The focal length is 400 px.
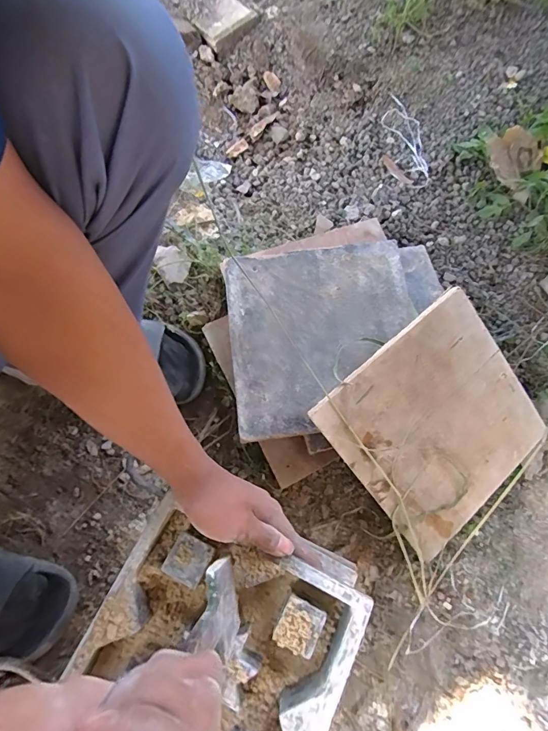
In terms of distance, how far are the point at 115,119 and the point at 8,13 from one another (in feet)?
0.192

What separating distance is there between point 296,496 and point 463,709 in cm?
29.8

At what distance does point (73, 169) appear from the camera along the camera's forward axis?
0.234m

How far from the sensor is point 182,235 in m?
0.633

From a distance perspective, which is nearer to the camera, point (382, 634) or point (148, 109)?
point (148, 109)

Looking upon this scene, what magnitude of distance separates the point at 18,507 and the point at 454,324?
0.595m

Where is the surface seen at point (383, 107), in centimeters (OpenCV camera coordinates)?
(19.7, -46.3, 66.3)

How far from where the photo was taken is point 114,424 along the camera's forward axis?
1.045ft

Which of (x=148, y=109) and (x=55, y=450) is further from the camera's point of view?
(x=55, y=450)

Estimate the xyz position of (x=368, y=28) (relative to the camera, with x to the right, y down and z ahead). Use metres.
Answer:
(0.174, -0.617, 0.668)

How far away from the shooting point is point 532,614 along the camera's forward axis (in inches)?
19.61

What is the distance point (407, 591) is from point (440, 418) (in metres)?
0.221

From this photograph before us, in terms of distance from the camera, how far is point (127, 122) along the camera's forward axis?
8.83 inches

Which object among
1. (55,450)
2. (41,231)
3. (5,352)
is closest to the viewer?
(41,231)

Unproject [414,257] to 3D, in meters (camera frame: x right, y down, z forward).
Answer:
(0.208, -0.160, 0.560)

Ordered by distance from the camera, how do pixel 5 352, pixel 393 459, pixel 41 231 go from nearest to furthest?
pixel 41 231
pixel 5 352
pixel 393 459

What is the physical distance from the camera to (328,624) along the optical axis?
1.401 ft

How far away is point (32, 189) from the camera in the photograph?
22.2cm

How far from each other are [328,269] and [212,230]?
0.215m

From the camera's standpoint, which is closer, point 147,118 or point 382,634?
point 147,118

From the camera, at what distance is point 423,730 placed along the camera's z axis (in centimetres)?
47.2

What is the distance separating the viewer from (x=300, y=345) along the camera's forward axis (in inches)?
20.75

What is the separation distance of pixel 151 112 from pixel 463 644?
62.6 cm
